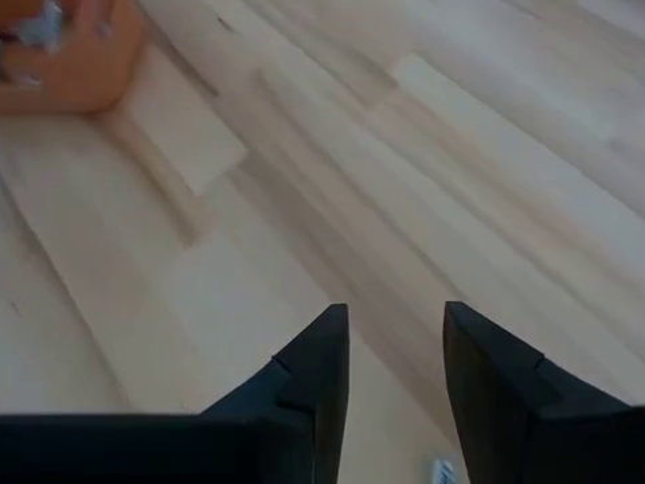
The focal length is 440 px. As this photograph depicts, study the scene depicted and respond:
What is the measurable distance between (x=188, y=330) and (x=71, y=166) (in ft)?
0.484

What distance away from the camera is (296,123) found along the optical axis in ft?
0.896

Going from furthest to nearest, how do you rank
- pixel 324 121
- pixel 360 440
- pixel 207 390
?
pixel 324 121
pixel 207 390
pixel 360 440

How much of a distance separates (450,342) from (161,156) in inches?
9.60

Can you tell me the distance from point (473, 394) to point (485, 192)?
0.173 meters

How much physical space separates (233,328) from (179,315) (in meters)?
0.033

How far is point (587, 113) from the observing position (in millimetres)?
236

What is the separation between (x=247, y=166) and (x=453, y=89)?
0.132 meters

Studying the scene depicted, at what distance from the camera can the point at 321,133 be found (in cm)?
26.7

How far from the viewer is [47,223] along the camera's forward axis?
0.284 meters

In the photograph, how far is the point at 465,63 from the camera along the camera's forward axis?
10.38 inches

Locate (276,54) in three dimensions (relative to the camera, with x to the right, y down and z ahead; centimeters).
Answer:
(-3.1, -12.6, 29.6)

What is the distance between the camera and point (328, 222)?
0.245 metres

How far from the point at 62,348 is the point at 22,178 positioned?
0.419 ft

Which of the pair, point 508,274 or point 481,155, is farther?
point 481,155

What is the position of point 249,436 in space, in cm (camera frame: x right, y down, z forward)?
(-0.6, 1.6, 3.6)

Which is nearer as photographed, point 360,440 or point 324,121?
point 360,440

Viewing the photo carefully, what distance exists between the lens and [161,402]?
0.228 metres

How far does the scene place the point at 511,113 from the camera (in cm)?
24.6

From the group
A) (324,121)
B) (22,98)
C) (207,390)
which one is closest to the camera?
(207,390)

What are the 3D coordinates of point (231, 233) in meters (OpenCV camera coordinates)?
(-0.052, -0.005, 0.255)

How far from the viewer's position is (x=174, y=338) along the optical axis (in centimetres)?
24.0
